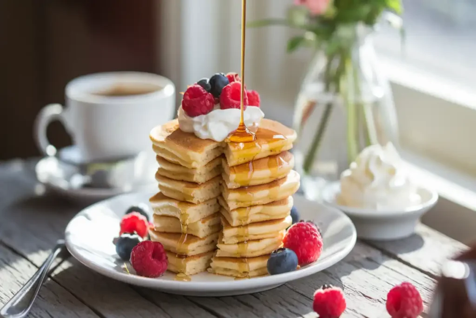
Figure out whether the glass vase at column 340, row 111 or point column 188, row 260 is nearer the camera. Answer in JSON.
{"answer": "point column 188, row 260"}

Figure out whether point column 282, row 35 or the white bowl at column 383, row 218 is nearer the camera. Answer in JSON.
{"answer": "white bowl at column 383, row 218"}

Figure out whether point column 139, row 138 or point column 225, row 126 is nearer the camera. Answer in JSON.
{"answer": "point column 225, row 126"}

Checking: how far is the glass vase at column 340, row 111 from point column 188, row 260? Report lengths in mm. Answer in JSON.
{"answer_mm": 204}

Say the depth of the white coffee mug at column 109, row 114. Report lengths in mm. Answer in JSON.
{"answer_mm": 777}

